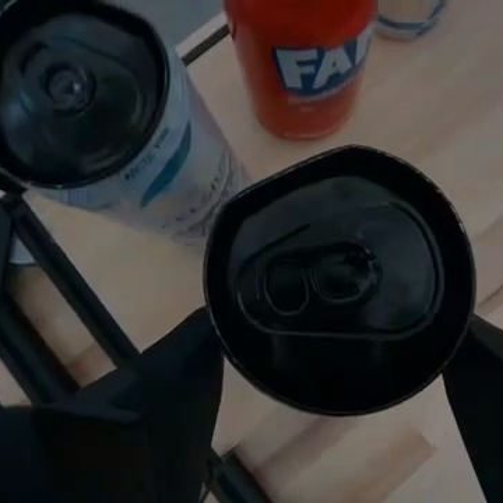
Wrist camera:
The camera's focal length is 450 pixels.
how far do I still have to push forward to be even with the orange can at [301, 37]
[centimeters] Answer in JSON. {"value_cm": 8.9}
how far to the black-topped can at [90, 118] from the fingertips
[centimeters] Answer in JSON. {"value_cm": 8.5}
The orange can at [301, 37], left or right of the fingertips, and how much (centimeters)? Answer in JSON. Count left as positive. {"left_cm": 1.1}
What's the vertical misalignment between the gripper heading and the orange can at [301, 37], seen in the wrist cam (centimeters)? Answer in JSON. Use signs: + is down. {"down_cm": -7.5}
